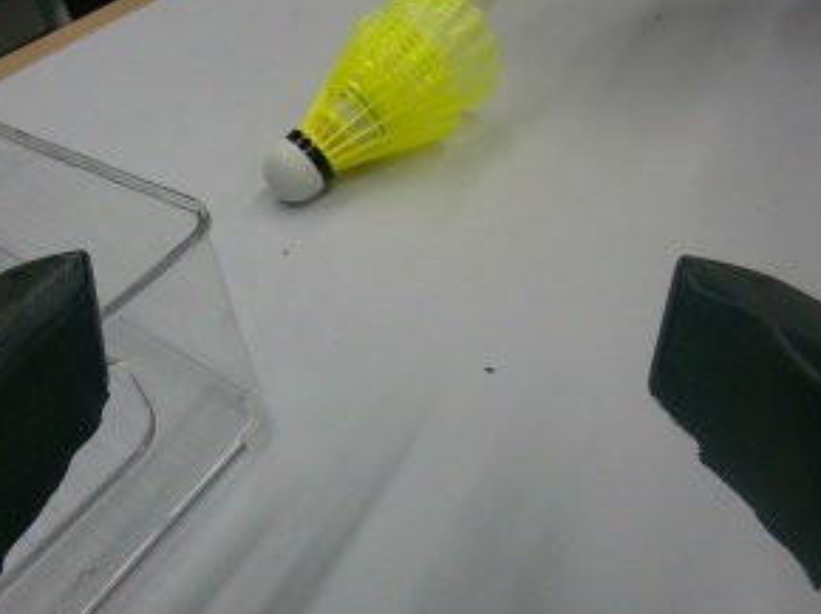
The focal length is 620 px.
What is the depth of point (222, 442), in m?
0.184
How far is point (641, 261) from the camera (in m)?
0.218
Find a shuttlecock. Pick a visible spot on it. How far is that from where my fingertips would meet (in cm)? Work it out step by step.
Where the fingertips would meet: pixel (392, 316), depth ≈ 11.2 cm
Shuttlecock: pixel (414, 72), depth ≈ 25.5 cm
Forward = object depth − fingertip depth = 25.5 − 11.2 = 14.3 cm
Right of the fingertips ≈ 2.2 cm
Down from the fingertips ≈ -9.9 cm
Total distance = √(forward² + right² + down²) = √(14.3² + 2.2² + (-9.9)²) = 17.5 cm
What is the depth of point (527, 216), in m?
0.244
